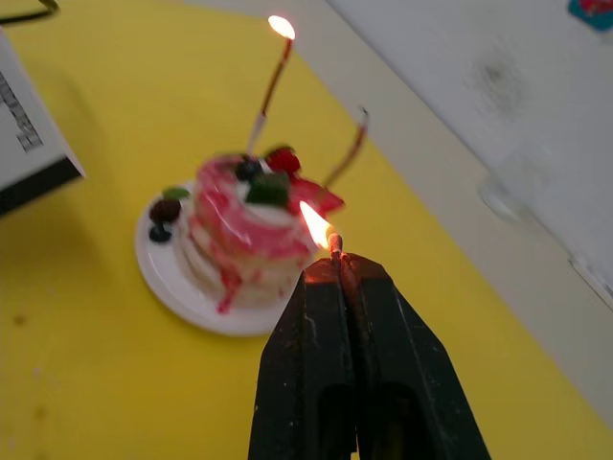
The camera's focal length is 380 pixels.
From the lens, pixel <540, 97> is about 0.571 m away.
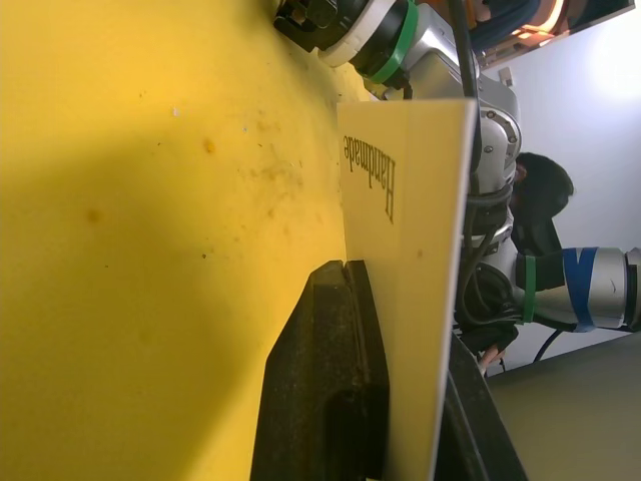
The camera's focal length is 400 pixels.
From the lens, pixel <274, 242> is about 0.177 m away.
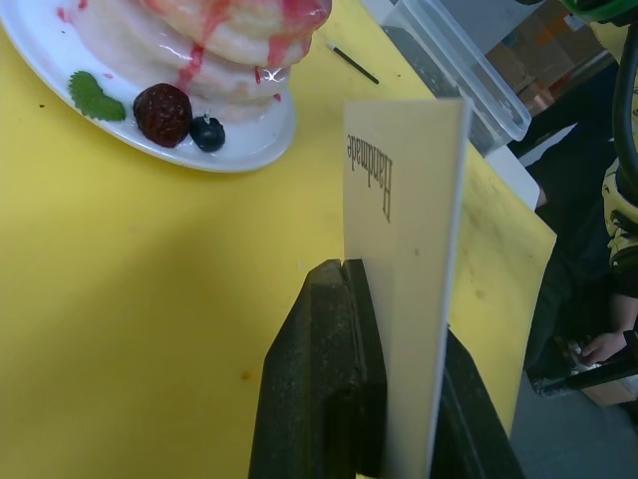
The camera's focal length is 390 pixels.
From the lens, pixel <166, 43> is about 0.124 m away.
